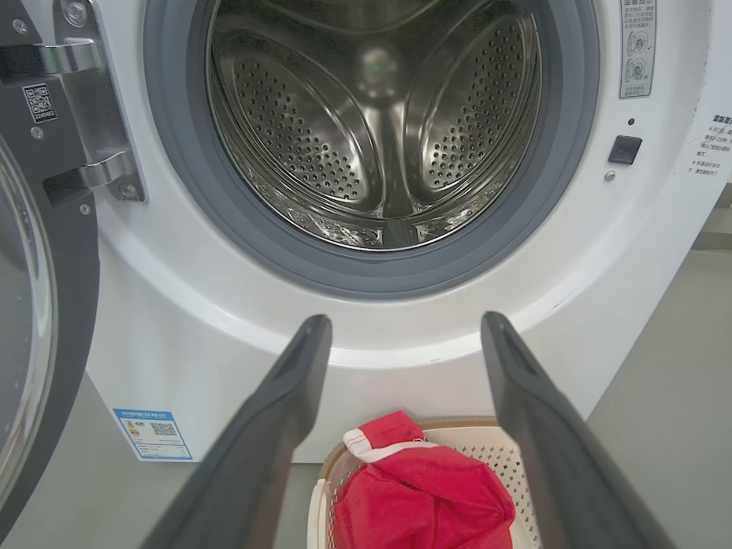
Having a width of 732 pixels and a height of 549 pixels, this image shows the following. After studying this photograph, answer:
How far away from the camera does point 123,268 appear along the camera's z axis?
35.0 cm

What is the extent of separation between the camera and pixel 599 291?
0.341 metres

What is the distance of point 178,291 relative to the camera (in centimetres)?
36.2

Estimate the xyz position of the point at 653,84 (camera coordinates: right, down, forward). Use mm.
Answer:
(206, -138, 257)

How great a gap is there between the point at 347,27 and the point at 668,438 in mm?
849

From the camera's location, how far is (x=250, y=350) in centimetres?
38.7

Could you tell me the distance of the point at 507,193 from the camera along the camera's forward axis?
364 millimetres

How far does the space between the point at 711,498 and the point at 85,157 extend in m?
0.905

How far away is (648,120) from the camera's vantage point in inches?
10.65

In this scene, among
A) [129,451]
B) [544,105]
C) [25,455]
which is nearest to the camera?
[25,455]

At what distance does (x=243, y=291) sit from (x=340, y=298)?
0.087m

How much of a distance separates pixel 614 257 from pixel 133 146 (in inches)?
15.73

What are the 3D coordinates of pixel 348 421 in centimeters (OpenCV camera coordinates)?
(-1.9, 16.5, 43.0)

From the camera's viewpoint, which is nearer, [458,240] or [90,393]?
[458,240]

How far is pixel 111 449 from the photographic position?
18.81 inches

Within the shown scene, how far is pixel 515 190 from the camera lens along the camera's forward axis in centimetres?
35.2

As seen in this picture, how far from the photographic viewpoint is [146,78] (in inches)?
10.97

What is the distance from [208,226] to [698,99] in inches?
15.11

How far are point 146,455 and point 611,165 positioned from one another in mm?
587

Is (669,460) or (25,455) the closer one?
(25,455)

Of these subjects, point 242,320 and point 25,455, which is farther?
point 242,320

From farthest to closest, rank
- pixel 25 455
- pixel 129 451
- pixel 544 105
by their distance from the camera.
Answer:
pixel 129 451
pixel 544 105
pixel 25 455

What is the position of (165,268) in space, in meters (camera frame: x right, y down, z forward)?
(-0.175, -0.005, 0.353)
